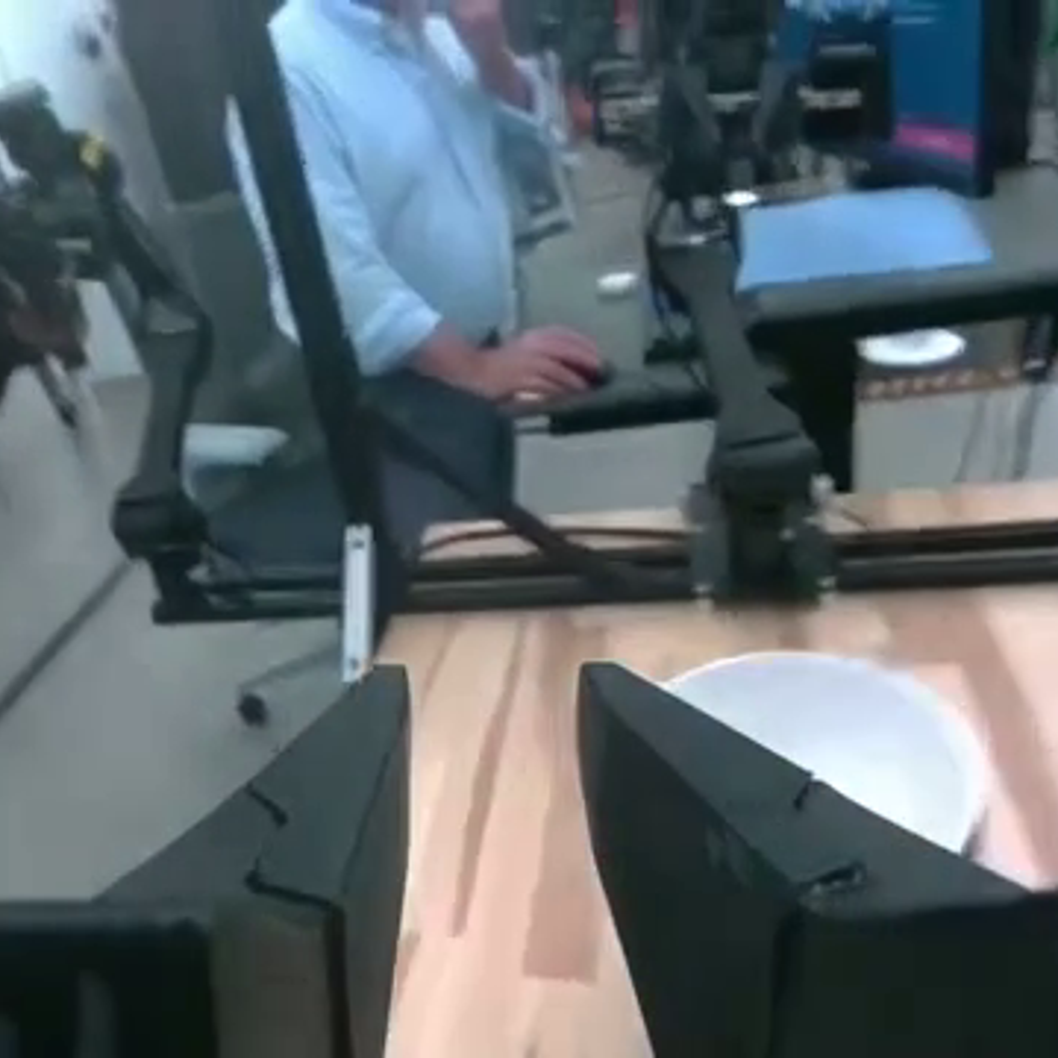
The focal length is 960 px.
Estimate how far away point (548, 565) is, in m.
0.972
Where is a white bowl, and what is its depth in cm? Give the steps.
Position in the image: (850, 718)
Opposite edges: (741, 656), (986, 800)
Size in the image = √((986 - 741)² + (800 - 656)²) = 284 px
Actual size ≈ 12.4 cm
Depth = focal length × actual size / size in the image = 960 × 12.4 / 284 = 41.9 cm
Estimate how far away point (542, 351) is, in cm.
121.4
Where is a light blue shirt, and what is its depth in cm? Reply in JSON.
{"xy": [392, 104], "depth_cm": 129.6}
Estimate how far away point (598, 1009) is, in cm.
57.0
